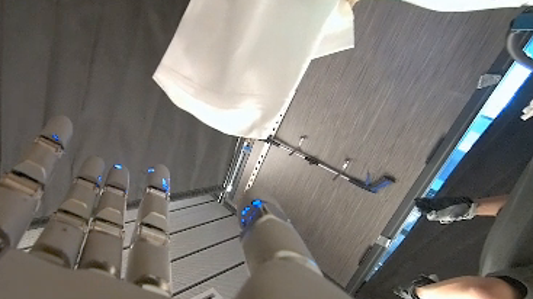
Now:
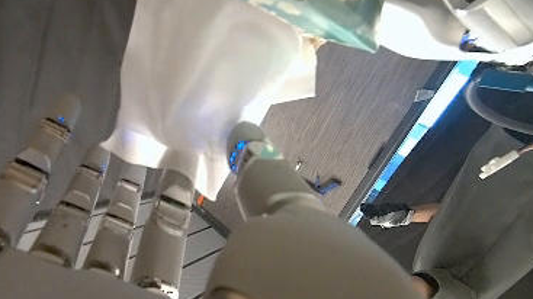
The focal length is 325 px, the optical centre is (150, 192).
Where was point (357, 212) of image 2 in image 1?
[414, 211]
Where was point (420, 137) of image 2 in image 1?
[484, 128]
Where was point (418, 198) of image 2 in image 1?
[487, 192]
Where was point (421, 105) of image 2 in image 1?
[485, 92]
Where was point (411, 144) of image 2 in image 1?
[475, 136]
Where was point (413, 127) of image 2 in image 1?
[476, 117]
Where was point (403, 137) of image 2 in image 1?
[464, 129]
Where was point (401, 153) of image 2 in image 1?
[463, 147]
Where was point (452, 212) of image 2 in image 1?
[526, 202]
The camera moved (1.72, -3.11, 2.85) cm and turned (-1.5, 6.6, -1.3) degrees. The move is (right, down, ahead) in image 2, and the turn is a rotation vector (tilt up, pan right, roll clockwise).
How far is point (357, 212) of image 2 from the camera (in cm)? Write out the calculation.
Same point in image 1: (414, 211)
Lens distortion: small
Corrected for the turn = (414, 211) rotated by (1.5, -6.6, 1.3) degrees = (356, 206)
Parallax in y = 206 - 212 = -6 px, too small to triangulate
Depth: about 170.4 cm
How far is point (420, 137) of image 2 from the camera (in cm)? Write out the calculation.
Same point in image 1: (484, 128)
Lens distortion: small
Corrected for the turn = (484, 128) rotated by (1.5, -6.6, 1.3) degrees = (417, 133)
Parallax in y = 133 - 137 = -4 px, too small to triangulate
Depth: about 143.1 cm
